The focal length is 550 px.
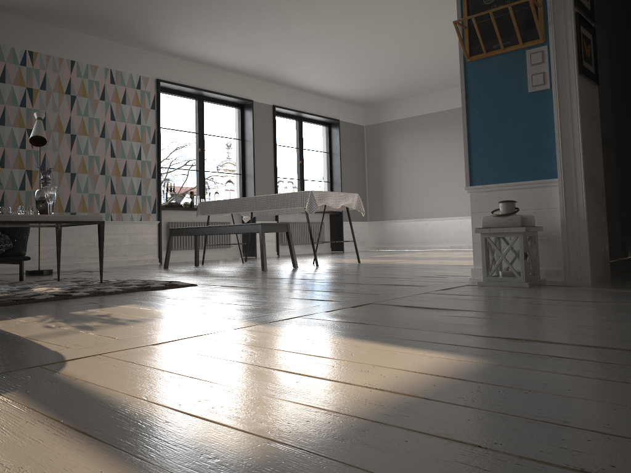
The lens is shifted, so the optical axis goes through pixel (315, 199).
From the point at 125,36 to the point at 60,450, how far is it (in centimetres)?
712

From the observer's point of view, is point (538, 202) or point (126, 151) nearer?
point (538, 202)

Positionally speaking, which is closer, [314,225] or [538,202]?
[538,202]

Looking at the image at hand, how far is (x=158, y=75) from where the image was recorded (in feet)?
25.6

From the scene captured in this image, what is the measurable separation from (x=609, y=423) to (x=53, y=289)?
3.37 metres

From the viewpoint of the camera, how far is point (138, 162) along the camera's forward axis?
7.47 meters

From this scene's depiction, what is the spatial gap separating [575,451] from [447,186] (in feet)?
31.9

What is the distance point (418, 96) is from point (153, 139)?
539 cm

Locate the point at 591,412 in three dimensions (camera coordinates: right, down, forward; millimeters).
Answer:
(453, 351, 896)

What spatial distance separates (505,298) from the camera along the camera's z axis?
2.46 meters

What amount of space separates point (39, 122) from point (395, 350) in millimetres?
5309

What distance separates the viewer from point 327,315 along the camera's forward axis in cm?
209

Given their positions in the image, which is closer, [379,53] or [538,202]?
[538,202]

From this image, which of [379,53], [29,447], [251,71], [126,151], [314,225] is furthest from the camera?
[314,225]

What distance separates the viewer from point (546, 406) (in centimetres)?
94

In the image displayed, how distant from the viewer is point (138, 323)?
2.05 metres

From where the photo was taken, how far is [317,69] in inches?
345

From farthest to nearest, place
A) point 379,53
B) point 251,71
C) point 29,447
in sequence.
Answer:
point 251,71
point 379,53
point 29,447

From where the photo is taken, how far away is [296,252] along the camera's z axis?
10079mm

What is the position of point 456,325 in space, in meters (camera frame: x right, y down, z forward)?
(0.46, 0.41, 1.77)

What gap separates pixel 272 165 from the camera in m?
9.40

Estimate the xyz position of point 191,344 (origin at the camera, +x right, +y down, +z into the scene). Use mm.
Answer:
(-361, 425, 1593)

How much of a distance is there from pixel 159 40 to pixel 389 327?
6503mm
